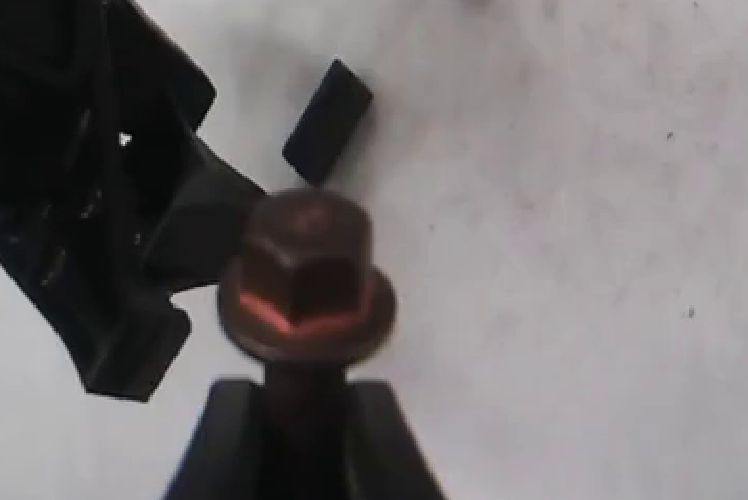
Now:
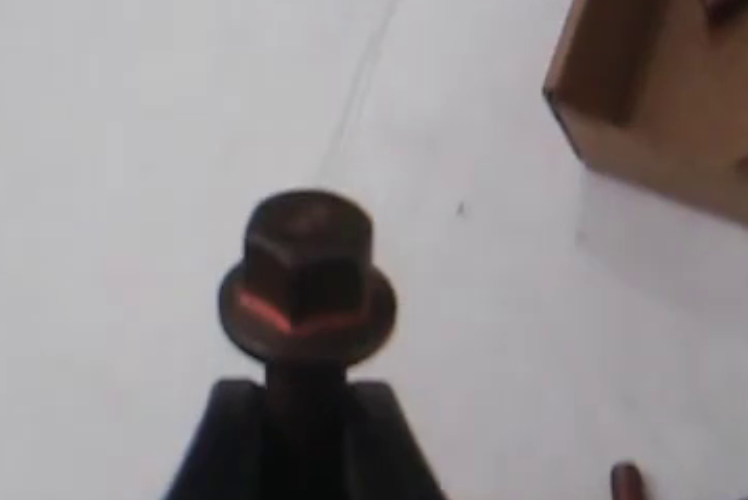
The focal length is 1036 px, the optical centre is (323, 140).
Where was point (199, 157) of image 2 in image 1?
out of view
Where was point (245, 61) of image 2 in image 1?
out of view
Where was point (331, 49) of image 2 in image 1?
out of view
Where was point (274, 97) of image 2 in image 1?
out of view
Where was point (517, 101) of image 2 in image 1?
out of view
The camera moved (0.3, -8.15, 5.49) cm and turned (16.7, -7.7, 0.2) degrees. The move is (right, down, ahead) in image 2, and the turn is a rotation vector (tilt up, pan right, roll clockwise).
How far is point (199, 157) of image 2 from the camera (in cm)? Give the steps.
Match in image 1: out of view, so can't triangulate
Depth by eye ~ 46.7 cm
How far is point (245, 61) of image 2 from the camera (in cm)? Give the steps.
Match in image 1: out of view, so can't triangulate
Depth by eye ~ 47.7 cm
